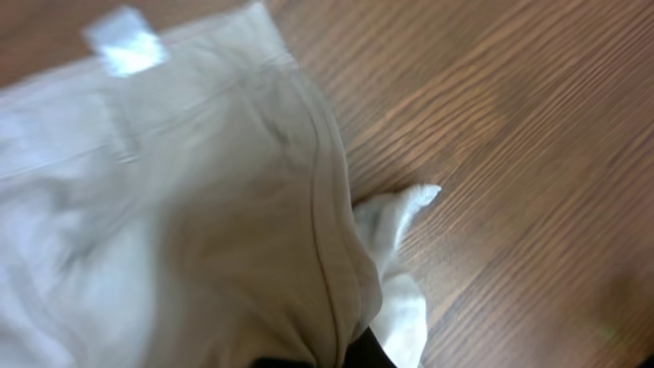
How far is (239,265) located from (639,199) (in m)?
0.37

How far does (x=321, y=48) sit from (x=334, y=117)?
0.05 m

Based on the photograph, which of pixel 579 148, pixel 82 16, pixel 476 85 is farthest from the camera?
pixel 579 148

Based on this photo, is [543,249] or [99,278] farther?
[543,249]

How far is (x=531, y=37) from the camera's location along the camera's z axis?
278 mm

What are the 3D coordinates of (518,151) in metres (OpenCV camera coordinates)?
(0.167, -0.029, 0.289)

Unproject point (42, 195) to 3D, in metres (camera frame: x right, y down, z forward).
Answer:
(-0.204, 0.007, 0.234)

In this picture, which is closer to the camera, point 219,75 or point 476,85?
point 219,75

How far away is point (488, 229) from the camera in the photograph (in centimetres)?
29.4

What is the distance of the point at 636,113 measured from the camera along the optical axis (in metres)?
0.30

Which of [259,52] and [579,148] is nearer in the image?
[259,52]

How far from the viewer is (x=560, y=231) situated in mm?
305

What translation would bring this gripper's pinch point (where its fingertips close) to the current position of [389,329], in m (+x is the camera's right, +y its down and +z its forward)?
(0.054, 0.092, 0.192)

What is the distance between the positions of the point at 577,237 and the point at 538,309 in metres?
0.08

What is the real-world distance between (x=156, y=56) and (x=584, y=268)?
0.41m

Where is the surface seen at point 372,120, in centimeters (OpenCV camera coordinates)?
(3.5, -5.3, 26.8)

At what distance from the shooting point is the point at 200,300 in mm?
240

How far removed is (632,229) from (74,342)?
0.49 meters

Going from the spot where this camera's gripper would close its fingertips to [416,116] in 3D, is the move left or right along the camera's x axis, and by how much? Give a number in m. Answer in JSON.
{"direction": "right", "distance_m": 0.073}

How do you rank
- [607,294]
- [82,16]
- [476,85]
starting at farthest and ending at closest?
[607,294] > [476,85] > [82,16]

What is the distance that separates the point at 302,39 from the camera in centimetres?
25.3

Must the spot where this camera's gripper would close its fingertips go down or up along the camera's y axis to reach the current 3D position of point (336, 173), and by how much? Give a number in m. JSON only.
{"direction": "up", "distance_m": 0.043}

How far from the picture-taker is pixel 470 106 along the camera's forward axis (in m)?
0.28

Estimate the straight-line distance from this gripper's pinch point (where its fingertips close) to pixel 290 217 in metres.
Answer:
0.17

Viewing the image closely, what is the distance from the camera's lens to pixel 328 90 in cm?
26.0

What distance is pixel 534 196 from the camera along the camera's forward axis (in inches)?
11.67

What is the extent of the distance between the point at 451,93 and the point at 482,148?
55 mm
